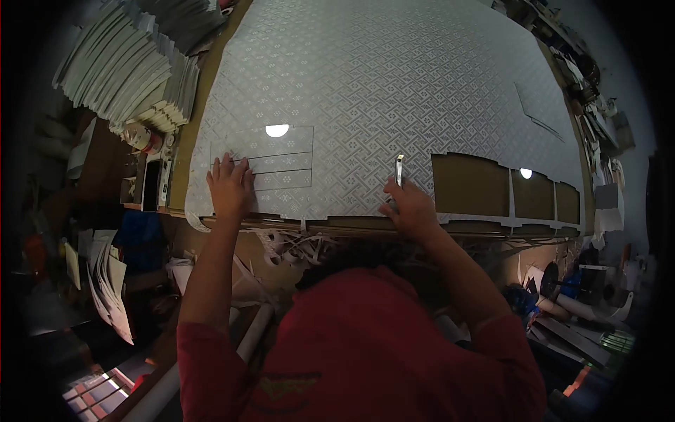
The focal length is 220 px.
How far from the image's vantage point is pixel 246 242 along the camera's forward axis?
4.552 feet

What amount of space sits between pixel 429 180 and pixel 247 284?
4.379 ft

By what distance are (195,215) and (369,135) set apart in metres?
0.473

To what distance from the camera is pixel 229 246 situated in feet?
1.245

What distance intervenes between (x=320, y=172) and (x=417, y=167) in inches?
8.74

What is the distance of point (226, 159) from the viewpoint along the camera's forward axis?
1.479 feet

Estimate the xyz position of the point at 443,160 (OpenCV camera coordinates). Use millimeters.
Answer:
(266, -110, 468)

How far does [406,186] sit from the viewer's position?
0.405m

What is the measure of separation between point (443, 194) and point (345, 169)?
23.6 cm

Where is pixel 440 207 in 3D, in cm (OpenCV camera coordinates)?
(24.5, 0.4, 45.7)

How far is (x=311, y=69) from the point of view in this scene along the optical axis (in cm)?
49.5

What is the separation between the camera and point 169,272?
49.95 inches

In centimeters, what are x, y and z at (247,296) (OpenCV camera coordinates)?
(-60.7, 63.9, 132.8)

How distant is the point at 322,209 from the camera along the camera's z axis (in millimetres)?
465

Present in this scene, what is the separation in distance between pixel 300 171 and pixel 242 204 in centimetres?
14.7

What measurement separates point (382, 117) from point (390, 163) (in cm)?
11.9

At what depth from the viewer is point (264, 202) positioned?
1.529ft

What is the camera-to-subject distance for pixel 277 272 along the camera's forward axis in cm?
129.9
